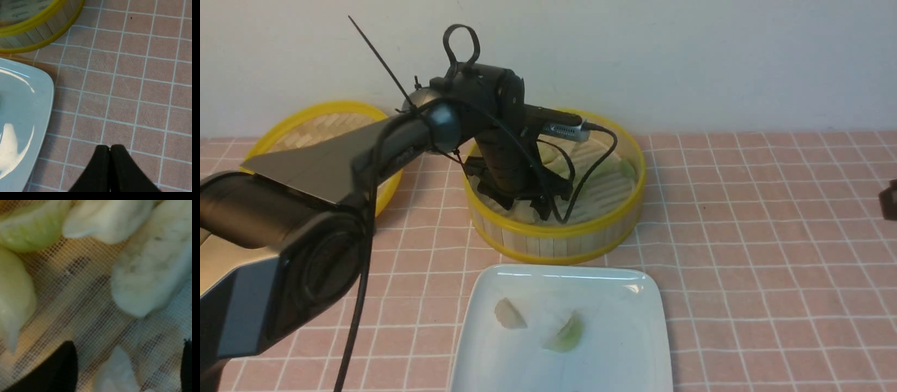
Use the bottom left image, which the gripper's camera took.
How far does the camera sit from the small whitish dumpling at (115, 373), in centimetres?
Approx. 11.9 cm
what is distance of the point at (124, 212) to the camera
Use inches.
Approx. 3.6 in
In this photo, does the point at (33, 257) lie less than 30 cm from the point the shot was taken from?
Yes
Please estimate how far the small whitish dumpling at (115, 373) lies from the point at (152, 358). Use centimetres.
Approx. 2.0 cm
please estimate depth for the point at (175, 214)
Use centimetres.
Approx. 9.3 cm
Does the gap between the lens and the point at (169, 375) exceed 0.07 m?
Yes
